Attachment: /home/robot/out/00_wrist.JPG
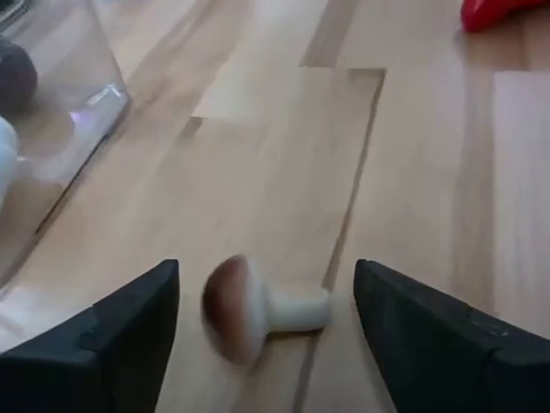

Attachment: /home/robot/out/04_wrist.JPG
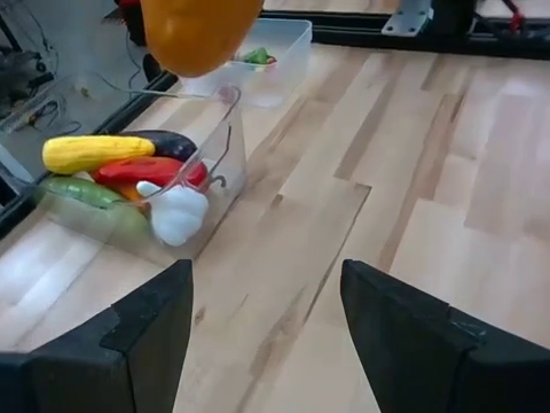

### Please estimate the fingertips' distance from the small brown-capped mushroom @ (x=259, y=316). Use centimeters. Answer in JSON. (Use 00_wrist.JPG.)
{"estimate_cm": 1.9}

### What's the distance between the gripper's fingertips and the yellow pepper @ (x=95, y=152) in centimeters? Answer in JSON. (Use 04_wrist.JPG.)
{"estimate_cm": 34.6}

